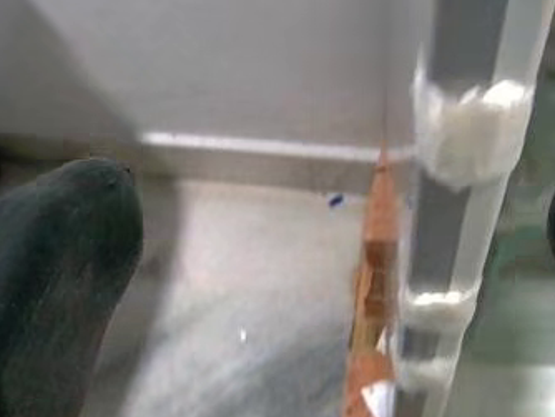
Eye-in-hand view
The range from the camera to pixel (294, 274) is 935 millimetres.
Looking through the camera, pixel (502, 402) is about 563 millimetres away.
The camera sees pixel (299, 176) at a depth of 980 millimetres.
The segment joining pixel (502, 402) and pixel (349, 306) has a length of 353 millimetres.
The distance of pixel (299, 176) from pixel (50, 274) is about 911 millimetres.
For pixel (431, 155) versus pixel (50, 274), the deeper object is pixel (431, 155).
